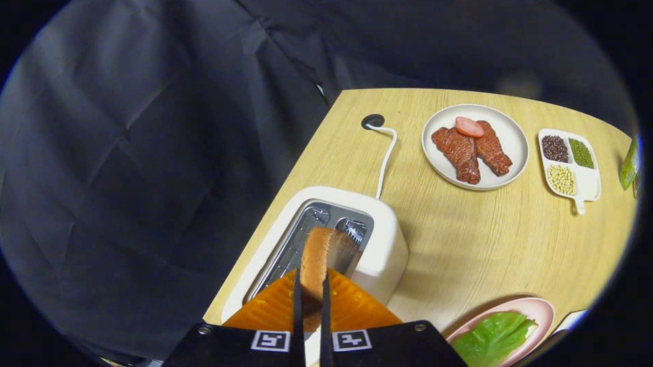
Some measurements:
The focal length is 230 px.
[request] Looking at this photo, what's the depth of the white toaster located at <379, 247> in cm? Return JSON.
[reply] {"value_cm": 17.4}
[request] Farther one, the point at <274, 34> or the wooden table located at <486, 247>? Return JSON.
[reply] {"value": "point at <274, 34>"}
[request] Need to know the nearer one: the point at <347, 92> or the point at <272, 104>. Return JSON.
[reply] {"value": "point at <347, 92>"}
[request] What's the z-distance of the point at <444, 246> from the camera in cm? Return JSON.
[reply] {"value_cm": 29.3}
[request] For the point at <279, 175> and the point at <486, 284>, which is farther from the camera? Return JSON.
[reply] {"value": "point at <279, 175>"}
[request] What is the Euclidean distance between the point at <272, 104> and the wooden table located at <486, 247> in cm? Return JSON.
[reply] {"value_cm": 83.9}
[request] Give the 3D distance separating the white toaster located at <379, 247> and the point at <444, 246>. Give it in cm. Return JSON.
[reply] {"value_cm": 18.5}
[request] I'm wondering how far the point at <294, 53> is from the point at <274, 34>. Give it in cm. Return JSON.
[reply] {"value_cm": 12.2}
